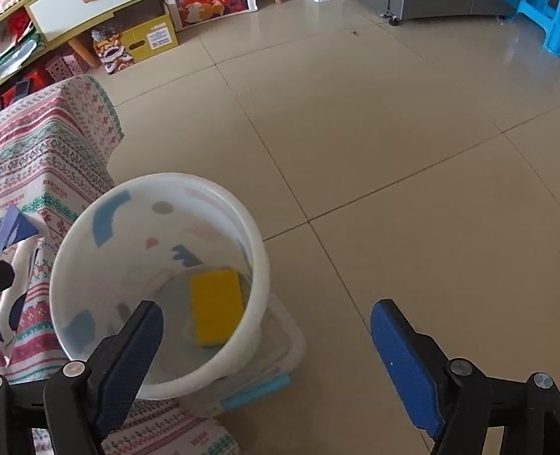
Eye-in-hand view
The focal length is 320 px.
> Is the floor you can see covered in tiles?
Yes, the floor is covered in beige tiles.
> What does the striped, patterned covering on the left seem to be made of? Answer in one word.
Fabric
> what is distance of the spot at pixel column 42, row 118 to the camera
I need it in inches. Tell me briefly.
Roughly 12.7 in from the viewpoint.
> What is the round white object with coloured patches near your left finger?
It is a white bowl-like container with a yellow block inside.
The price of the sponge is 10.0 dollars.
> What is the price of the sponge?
10.0 dollars
